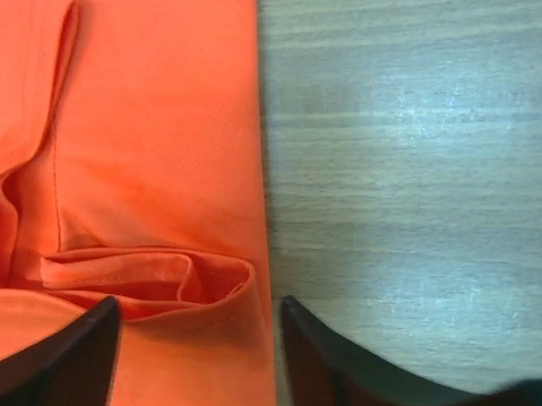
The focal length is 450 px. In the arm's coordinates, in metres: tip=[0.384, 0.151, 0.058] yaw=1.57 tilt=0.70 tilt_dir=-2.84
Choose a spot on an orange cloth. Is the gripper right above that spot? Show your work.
Orange cloth: at (56, 152)
Spot straight below the gripper: (218, 281)
Offset right in the picture ≈ -0.069 m
Offset up in the picture ≈ 0.051 m
Picture right, in the arm's axes = (cos(yaw), sin(yaw)) = (cos(1.57), sin(1.57)) = (0.001, 1.000)
Picture up, in the arm's axes = (-sin(yaw), cos(yaw)) = (-1.000, 0.001)
Move = offset right · picture right + offset up · picture up = -0.069 · (0.001, 1.000) + 0.051 · (-1.000, 0.001) = (-0.051, -0.069) m
Target = tip + move = (0.384, 0.151) + (-0.051, -0.069) = (0.333, 0.082) m
Distance to move = √((-0.051)² + (-0.069)²) = 0.086 m
Lined up (within 0.02 m)? 0.086 ≥ 0.02, so no
